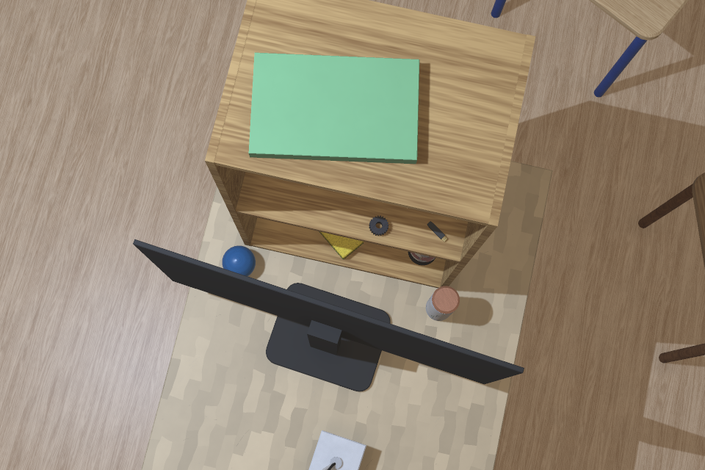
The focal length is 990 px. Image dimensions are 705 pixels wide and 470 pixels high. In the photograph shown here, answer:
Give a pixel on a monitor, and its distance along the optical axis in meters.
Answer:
[327,327], 1.699 meters

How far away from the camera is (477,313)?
6.530ft

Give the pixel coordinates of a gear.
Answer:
(377,230)

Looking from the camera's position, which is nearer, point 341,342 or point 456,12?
point 341,342

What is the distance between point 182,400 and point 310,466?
290 mm

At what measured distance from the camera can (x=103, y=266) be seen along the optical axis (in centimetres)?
273.3

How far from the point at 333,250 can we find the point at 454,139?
65.3cm

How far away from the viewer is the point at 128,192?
9.104 feet

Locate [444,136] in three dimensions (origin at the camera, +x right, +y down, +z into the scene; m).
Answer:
(0.130, -0.138, 1.393)

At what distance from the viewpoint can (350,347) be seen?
77.24 inches

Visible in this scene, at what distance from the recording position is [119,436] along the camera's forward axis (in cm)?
264.5

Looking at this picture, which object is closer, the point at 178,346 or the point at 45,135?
the point at 178,346

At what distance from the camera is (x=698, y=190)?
233.3 cm

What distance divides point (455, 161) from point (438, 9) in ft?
5.308

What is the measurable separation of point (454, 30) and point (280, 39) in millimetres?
251

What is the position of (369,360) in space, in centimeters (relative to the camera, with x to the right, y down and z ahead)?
(3.4, 24.9, 195.8)

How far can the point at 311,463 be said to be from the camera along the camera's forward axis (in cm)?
186.6

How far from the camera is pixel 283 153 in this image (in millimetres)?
1360

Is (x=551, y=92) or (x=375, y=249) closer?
(x=375, y=249)
